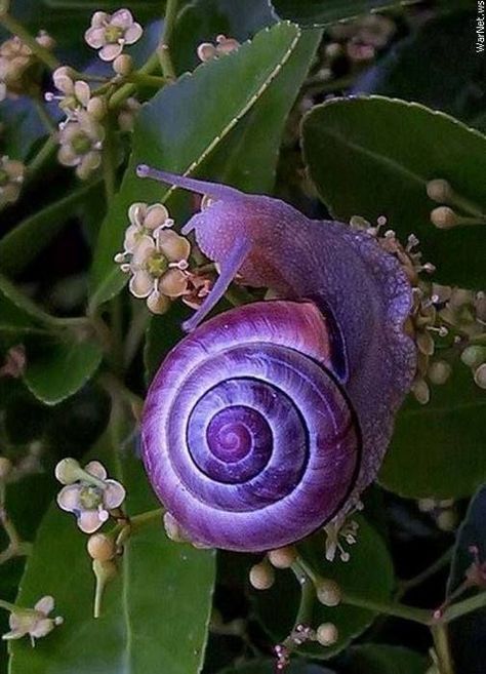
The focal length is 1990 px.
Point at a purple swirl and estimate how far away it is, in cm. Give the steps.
Pixel: (251, 428)
Opposite edges: (239, 549), (266, 303)
Apparent span = √((266 - 239)² + (549 - 303)²) = 247 px
Actual span ≈ 2.1 cm
Distance from the camera = focal length × actual span / apparent span = 1990 × 2.1 / 247 = 16.9 cm
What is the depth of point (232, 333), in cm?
17.0
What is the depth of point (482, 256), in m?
0.194
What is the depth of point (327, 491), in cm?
16.9
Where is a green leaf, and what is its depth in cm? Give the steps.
Pixel: (188, 132)
Opposite edges: (91, 305), (278, 24)
Apparent span = √((278 - 91)² + (305 - 24)²) = 338 px
Actual span ≈ 3.1 cm
Distance from the camera = focal length × actual span / apparent span = 1990 × 3.1 / 338 = 18.3 cm
